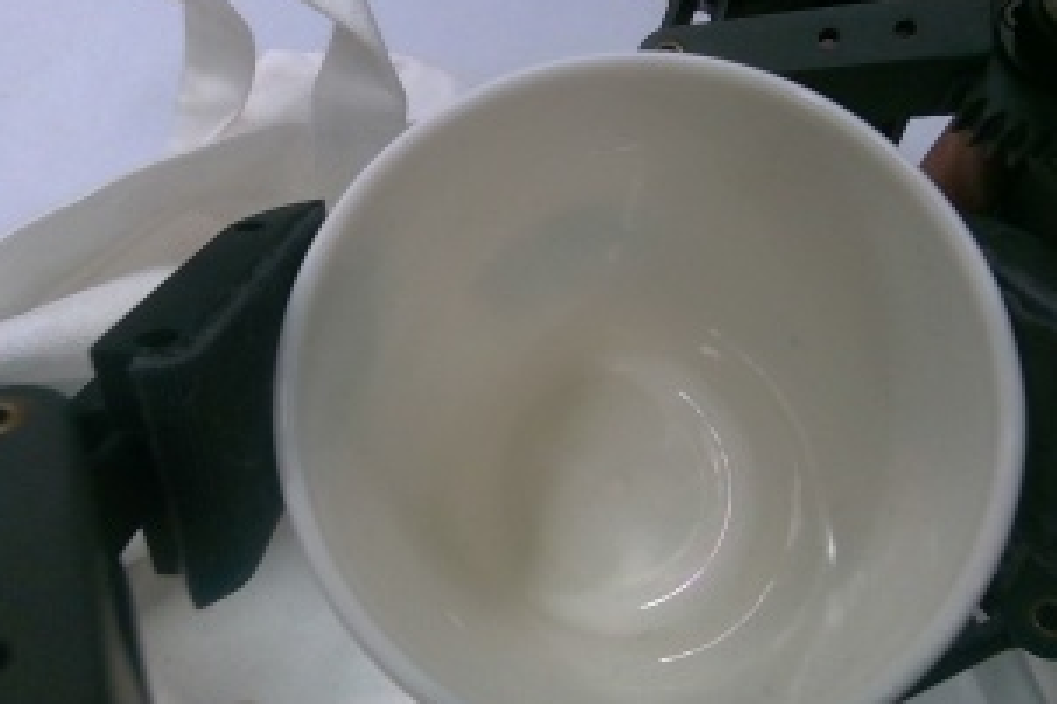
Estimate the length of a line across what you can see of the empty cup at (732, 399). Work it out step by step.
True span ~ 7.9 cm
Edge pixels: (281, 399), (1020, 399)
Span in pixels = 1020 - 281 = 739 px
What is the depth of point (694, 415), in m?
0.126
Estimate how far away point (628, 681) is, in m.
0.097
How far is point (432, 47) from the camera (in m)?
0.356
